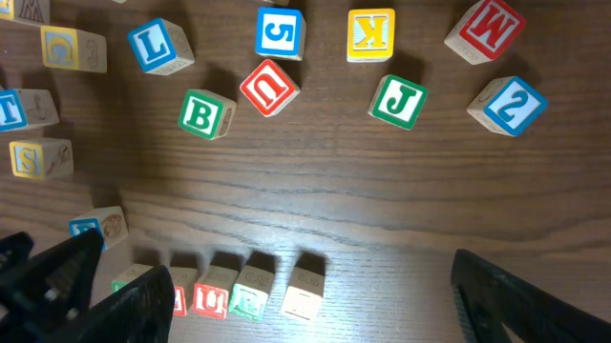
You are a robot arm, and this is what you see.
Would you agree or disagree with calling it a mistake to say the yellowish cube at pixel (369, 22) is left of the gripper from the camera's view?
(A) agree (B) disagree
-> (A)
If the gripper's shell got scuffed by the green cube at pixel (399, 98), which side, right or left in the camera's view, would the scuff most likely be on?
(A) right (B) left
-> (A)
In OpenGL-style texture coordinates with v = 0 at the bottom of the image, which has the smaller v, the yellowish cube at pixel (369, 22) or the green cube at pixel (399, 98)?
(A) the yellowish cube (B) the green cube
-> (B)
